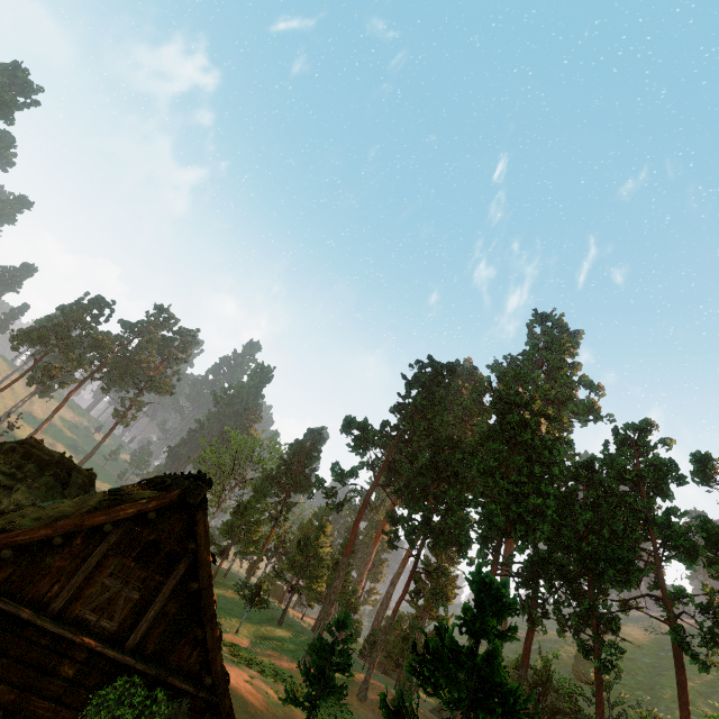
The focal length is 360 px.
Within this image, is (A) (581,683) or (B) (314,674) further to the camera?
(A) (581,683)

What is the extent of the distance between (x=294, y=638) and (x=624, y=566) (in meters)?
30.7

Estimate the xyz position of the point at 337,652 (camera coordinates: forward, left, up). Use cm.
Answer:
(1947, 119, -1585)

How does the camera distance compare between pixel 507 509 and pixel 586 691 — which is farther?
pixel 586 691

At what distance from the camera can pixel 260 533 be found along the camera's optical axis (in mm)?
47375

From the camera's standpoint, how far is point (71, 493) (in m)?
20.6

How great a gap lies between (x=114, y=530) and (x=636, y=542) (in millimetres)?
38183

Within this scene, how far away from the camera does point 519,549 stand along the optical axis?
93.9 ft

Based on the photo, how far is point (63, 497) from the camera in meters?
20.0

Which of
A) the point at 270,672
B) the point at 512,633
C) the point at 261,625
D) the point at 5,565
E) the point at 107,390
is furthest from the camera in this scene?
the point at 107,390

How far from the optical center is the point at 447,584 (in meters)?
49.9

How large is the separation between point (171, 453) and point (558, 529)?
76.8 m

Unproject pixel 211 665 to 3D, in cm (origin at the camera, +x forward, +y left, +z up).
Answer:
(973, 400, -829)

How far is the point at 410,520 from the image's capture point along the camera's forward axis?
35.8 m

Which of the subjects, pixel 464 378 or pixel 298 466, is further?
pixel 464 378

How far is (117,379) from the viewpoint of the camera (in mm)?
70188

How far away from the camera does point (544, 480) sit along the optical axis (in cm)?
2994

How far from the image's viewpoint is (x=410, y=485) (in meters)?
36.9

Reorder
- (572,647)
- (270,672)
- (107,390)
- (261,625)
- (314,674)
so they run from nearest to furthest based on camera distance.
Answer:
(314,674) → (270,672) → (261,625) → (572,647) → (107,390)

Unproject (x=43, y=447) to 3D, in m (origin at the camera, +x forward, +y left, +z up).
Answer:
(20.95, 18.43, -5.14)

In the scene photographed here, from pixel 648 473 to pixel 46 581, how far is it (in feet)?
130

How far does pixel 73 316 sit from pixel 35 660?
74335mm

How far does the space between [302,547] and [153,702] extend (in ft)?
113
